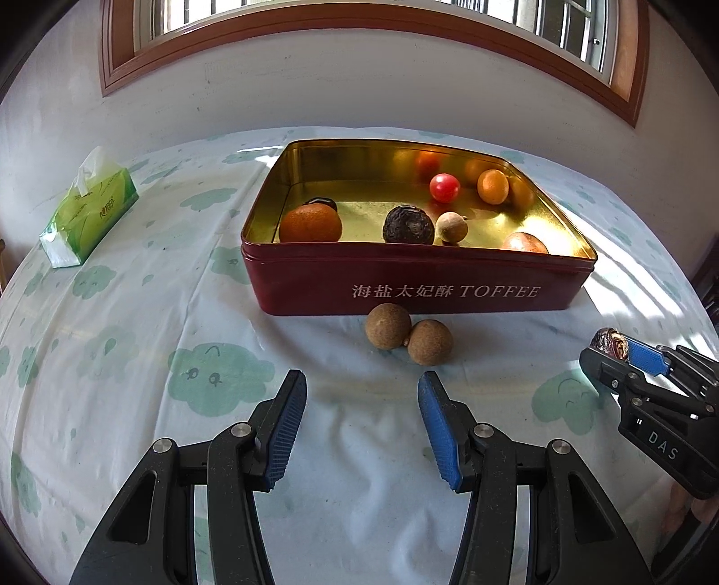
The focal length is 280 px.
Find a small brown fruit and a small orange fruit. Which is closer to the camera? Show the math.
Small brown fruit: pixel (388, 323), depth ~ 13.5 cm
Small orange fruit: pixel (315, 222), depth ~ 16.6 cm
Depths: 13.5 < 16.6
Closer to the camera: small brown fruit
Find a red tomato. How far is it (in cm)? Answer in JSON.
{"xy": [443, 186], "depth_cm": 23.8}
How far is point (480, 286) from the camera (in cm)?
14.8
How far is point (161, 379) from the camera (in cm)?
12.5
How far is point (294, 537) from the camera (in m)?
0.084
